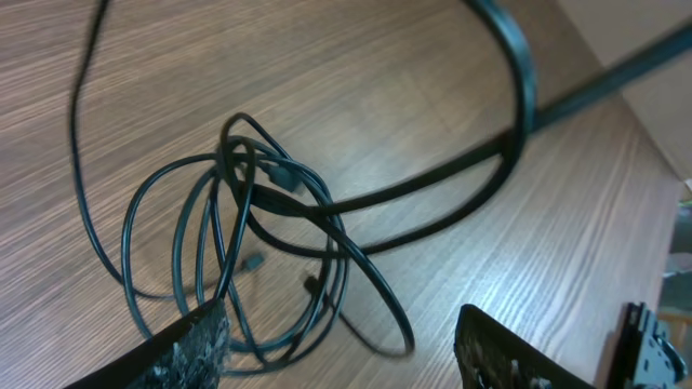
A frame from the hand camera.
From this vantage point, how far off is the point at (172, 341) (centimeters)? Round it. 7 centimeters
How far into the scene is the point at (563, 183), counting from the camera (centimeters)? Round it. 50 centimeters
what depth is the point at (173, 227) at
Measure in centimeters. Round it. 25 centimeters
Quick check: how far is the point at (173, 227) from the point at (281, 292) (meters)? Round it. 0.09 meters
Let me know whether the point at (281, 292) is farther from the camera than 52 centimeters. nope
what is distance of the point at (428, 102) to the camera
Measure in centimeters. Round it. 41 centimeters
